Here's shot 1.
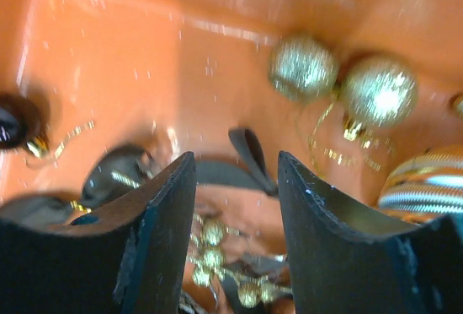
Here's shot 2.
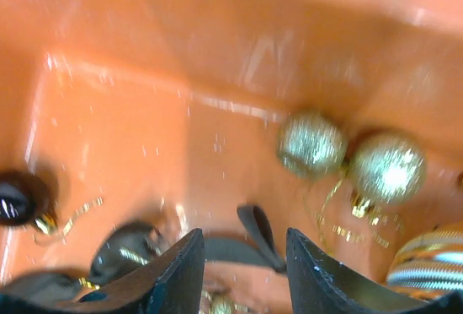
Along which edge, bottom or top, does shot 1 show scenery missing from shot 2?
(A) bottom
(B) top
A

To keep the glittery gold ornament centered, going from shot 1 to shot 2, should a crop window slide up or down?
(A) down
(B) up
A

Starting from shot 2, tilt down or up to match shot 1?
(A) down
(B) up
A

